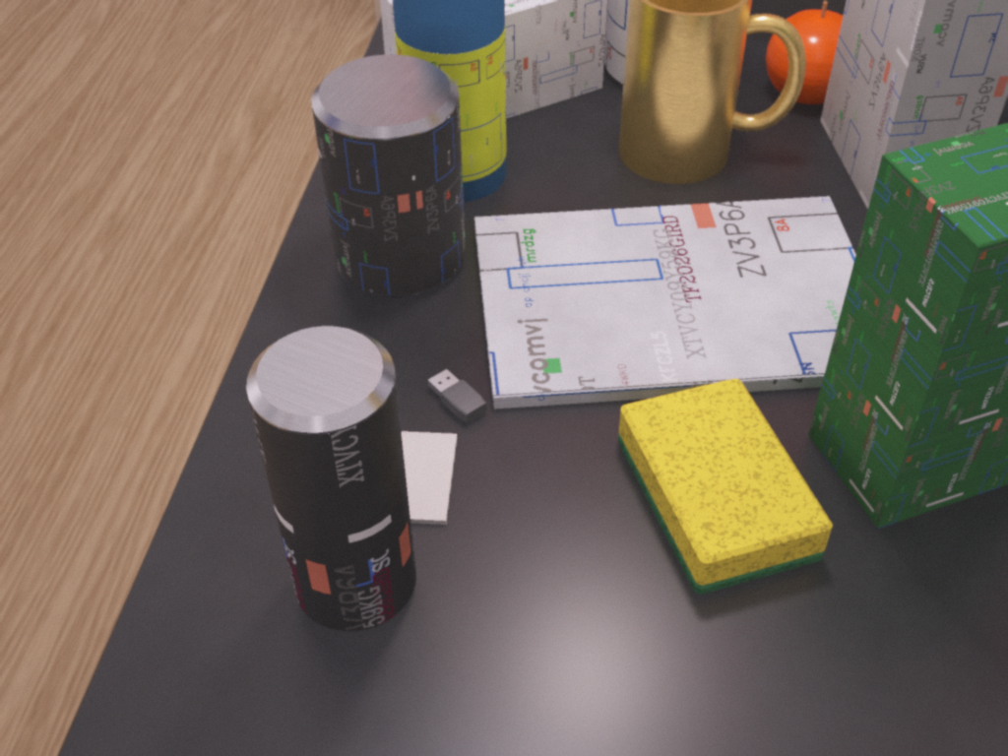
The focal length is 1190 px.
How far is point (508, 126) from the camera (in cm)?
76.4
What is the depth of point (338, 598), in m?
0.480
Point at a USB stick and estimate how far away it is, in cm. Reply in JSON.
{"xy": [458, 396], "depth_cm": 58.6}
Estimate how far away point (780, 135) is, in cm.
75.4
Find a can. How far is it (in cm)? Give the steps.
Pixel: (392, 173)
Opposite edges: (378, 55), (413, 294)
Span in pixels = sqrt((413 - 378)^2 + (294 - 55)^2) = 242 px
Actual span ≈ 12.6 cm
Distance = focal length * actual span / span in pixels = 1190 * 12.6 / 242 = 62.0 cm
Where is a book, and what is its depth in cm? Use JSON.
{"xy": [661, 299], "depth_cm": 63.3}
